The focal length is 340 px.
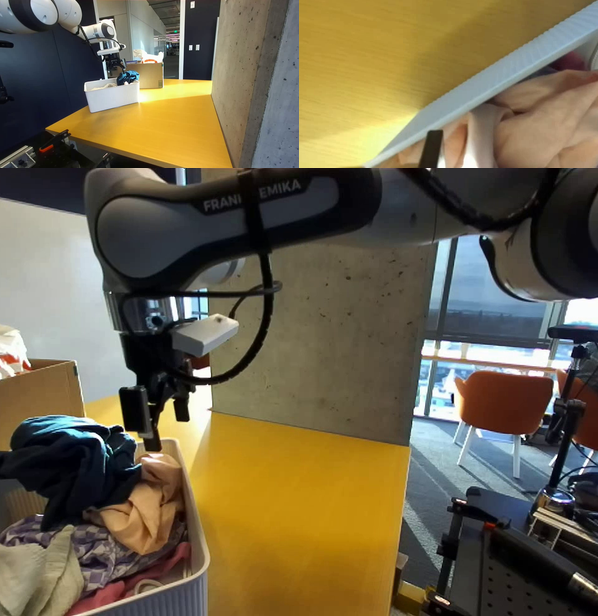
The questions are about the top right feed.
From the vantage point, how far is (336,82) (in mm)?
431

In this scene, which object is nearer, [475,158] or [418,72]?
[475,158]

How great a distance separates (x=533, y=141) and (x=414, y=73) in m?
0.197

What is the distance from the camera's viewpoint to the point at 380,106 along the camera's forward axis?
42.8 centimetres

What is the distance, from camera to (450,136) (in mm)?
240

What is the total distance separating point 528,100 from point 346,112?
0.827ft

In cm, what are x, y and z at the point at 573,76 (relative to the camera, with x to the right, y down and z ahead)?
(10.9, -0.6, 29.1)

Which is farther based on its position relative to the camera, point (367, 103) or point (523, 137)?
point (367, 103)

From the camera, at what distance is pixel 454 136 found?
0.239 meters

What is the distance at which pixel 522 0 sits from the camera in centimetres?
37.2

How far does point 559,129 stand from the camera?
261 mm

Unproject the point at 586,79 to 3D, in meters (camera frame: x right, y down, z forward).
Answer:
(0.122, -0.004, 0.291)

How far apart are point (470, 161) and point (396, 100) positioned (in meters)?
0.212

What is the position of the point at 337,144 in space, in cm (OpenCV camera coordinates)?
(-14.1, 7.9, 44.7)

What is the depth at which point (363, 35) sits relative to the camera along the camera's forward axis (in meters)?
0.413

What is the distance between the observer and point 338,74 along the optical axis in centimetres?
42.8

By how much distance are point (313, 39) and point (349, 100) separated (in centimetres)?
8.3

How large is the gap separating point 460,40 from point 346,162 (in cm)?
21.8

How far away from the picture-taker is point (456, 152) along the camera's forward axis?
23.8cm

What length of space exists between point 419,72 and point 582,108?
20.4 cm

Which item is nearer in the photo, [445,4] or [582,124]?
[582,124]
